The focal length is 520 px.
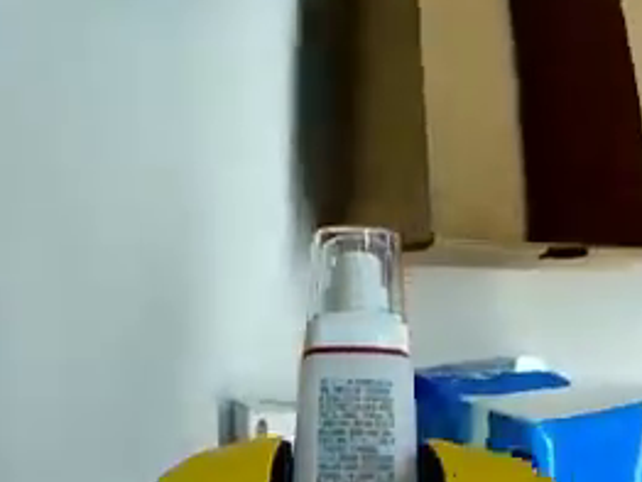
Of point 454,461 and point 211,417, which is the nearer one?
point 454,461

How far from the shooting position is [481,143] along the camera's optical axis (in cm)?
32.2

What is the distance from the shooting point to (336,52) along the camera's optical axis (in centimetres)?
29.1

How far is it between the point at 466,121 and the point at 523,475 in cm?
27.0

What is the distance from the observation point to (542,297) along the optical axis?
0.331m

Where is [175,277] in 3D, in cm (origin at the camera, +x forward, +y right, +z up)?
(25.0, -7.2, -1.9)

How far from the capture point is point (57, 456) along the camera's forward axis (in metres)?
0.219

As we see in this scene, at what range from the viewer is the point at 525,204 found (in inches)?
13.09

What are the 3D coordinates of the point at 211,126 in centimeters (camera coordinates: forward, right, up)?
(26.2, -5.7, 6.0)

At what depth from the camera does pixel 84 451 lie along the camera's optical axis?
22.4 cm

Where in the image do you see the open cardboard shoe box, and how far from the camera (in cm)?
(530, 57), 34.1 cm

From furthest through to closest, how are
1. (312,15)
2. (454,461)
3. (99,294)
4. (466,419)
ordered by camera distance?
(312,15) > (99,294) > (466,419) > (454,461)

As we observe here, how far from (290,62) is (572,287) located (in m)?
0.249

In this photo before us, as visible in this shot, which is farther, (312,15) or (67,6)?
(312,15)

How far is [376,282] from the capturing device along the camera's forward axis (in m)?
0.108

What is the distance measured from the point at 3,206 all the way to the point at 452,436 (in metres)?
0.241

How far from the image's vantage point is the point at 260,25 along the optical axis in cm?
27.6

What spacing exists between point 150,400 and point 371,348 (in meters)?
0.175
